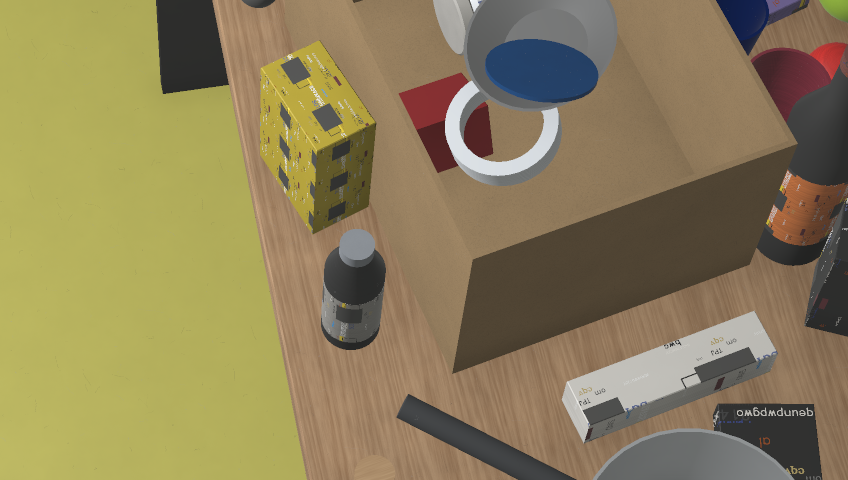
1. Judging from the image, how far is the box located at <669, 376> from the coaster located at <541, 70>? A rough figure will do.
0.3 m
2. Roughly how far is the surface at <189, 94> from the surface at <550, 286> in the actual scene? A rough figure will do.
1.3 m
3. Need depth of the coaster located at <541, 70> from the camera. A rough figure will do.
2.1 m
4. Where along the depth axis is the box located at <669, 376>, counting from the camera? A rough figure will do.
2.1 m
5. camera distance: the surface at <372, 146> less than the surface at <245, 256>? Answer yes or no.
Yes
6. Which one's further back, the surface at <189, 94> or the surface at <550, 286>?
The surface at <189, 94>
7. Judging from the image, how far is the surface at <699, 447> from the surface at <245, 256>? A rough figure will do.
1.2 m
8. How far back from the lens is the surface at <465, 18>? A rough figure will do.
2.2 m
